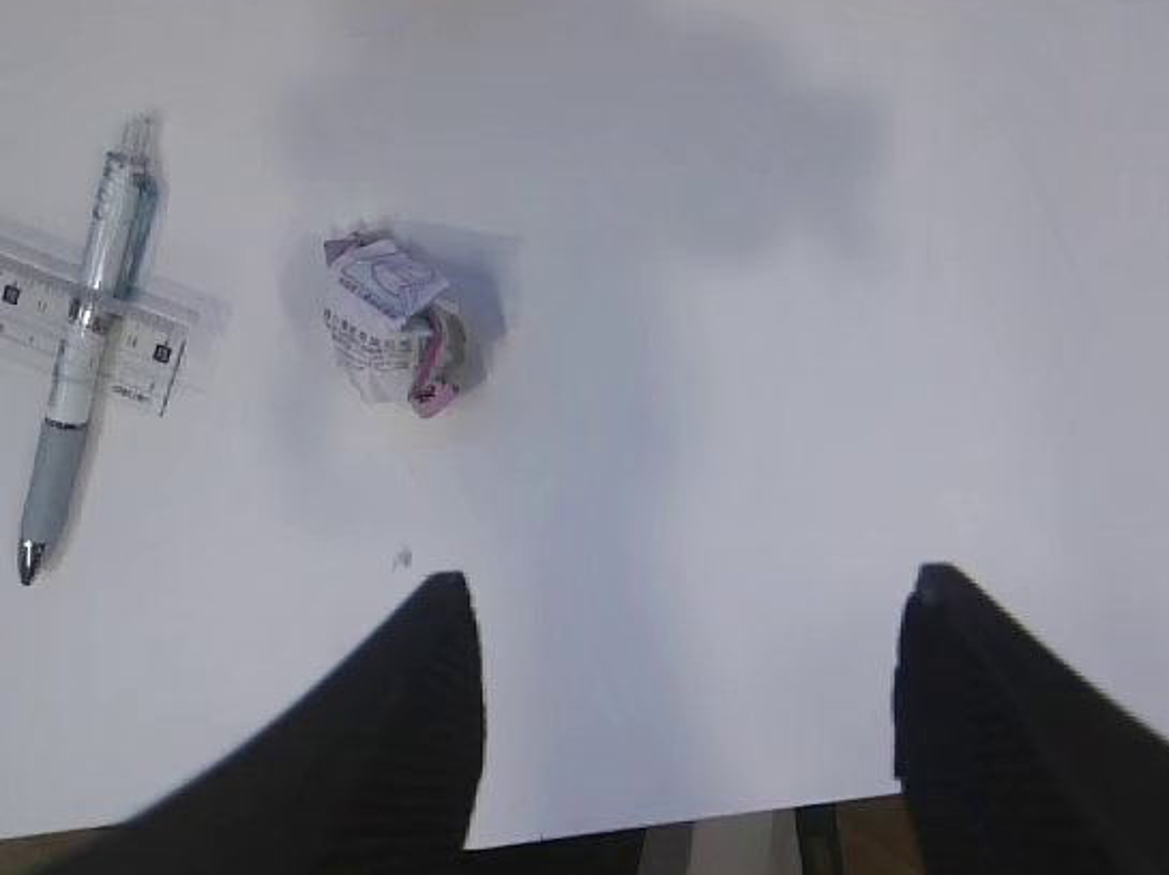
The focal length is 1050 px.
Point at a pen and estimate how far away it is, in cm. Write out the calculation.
Pixel: (125, 198)
Opposite edges: (34, 575), (146, 117)
Apparent size = √((146 - 34)² + (575 - 117)²) = 471 px
True size ≈ 14.8 cm
Depth = focal length × true size / apparent size = 1050 × 14.8 / 471 = 33.0 cm
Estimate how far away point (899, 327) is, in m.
0.306
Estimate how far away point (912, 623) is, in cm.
11.0
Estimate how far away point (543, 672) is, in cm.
33.0
